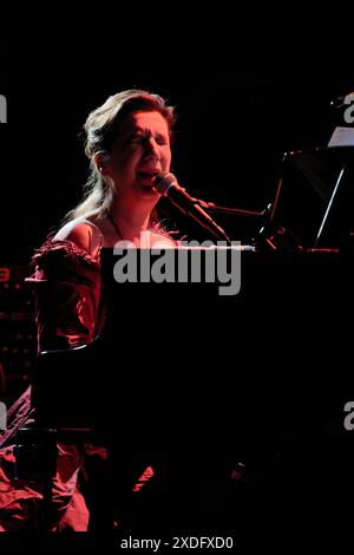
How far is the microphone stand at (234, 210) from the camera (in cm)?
374.0
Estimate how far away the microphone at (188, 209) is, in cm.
375.7
